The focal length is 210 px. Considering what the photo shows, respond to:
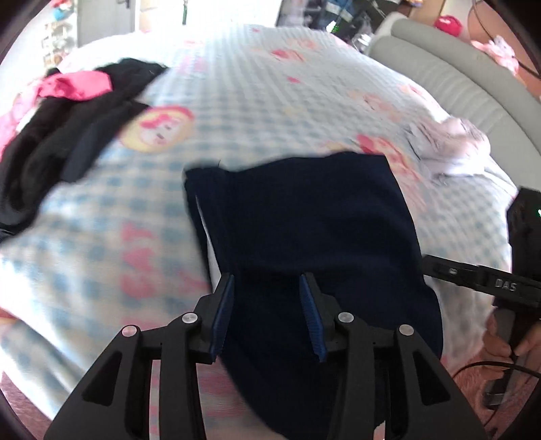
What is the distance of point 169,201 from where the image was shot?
17.3cm

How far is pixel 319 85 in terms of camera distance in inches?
16.30

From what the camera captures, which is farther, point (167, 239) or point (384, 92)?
point (384, 92)

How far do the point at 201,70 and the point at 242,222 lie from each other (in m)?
0.42

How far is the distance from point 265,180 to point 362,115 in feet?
1.09

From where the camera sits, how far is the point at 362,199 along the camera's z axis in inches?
7.25

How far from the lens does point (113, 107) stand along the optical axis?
0.20 metres

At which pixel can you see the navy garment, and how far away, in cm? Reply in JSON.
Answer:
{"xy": [304, 217], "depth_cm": 17.3}

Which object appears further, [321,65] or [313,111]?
[321,65]

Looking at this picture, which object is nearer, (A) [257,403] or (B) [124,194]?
(A) [257,403]

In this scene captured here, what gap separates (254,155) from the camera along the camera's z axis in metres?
0.22

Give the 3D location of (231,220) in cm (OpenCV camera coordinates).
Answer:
(-2.7, -0.3, 16.2)

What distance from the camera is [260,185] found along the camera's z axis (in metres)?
0.18

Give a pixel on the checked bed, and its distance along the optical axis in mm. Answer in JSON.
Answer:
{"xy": [101, 237], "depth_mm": 130}

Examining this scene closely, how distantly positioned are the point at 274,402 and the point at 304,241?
0.398 feet

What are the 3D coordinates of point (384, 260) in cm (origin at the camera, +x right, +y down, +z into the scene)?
(10.3, 3.1, 15.8)

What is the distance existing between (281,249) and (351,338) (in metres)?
0.10

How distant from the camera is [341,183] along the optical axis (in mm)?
192

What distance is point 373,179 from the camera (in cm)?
19.8
